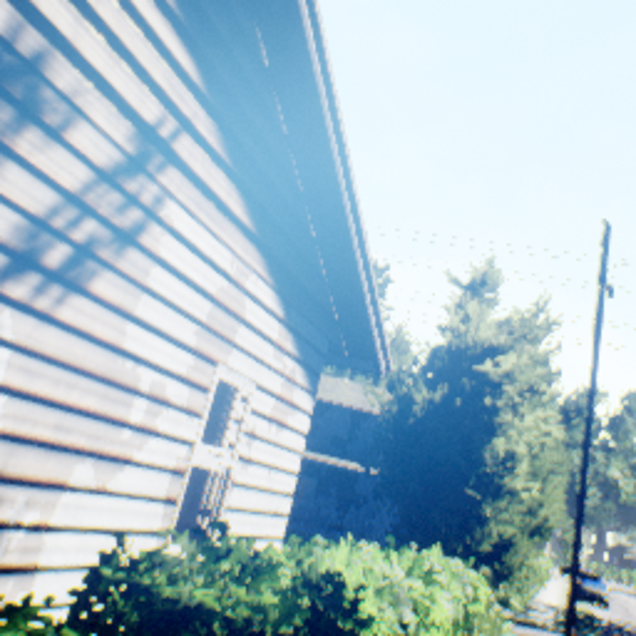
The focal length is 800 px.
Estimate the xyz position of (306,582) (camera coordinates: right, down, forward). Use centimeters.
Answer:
(-5, 147, 514)

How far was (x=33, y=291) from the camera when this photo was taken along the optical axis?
4.84 metres

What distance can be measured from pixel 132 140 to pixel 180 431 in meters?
2.63

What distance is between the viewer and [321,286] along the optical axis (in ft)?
32.3

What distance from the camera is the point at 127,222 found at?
560cm

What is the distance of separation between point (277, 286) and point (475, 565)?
8751mm

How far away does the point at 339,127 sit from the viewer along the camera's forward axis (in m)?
7.64

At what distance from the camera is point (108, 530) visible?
20.5 feet

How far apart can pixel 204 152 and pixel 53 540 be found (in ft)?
9.57

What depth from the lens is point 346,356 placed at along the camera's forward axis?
452 inches

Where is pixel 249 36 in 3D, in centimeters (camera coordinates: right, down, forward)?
(-61, -251, 673)

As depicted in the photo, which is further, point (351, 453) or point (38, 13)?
point (351, 453)

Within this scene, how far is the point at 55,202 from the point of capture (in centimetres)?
483

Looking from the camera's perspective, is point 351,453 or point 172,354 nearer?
point 172,354

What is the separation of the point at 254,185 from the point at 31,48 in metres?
3.31

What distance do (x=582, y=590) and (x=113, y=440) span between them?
57956 millimetres

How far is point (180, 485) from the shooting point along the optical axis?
722 centimetres

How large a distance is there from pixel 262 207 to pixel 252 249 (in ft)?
1.38

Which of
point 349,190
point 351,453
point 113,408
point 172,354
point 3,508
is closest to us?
point 3,508

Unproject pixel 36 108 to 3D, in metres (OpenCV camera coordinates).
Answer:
(-1.60, -1.21, 4.46)

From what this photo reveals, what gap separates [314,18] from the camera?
6568mm

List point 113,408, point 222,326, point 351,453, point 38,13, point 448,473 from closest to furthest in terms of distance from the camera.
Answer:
point 38,13, point 113,408, point 222,326, point 448,473, point 351,453

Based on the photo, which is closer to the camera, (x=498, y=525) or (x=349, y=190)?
(x=349, y=190)
